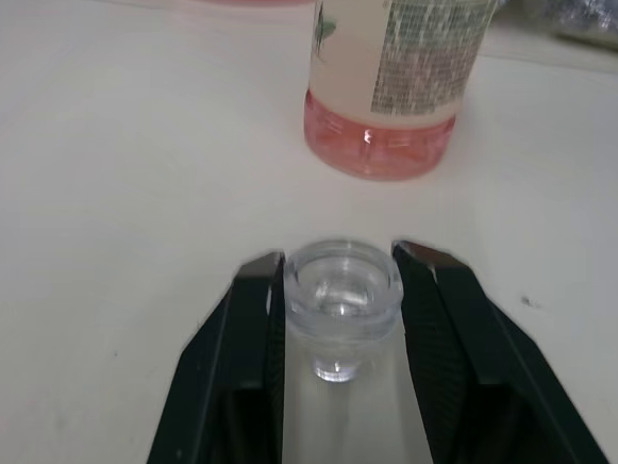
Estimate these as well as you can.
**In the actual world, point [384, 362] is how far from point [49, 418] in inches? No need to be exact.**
3 inches

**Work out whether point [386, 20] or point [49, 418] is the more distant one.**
point [386, 20]

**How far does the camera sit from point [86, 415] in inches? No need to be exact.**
4 inches

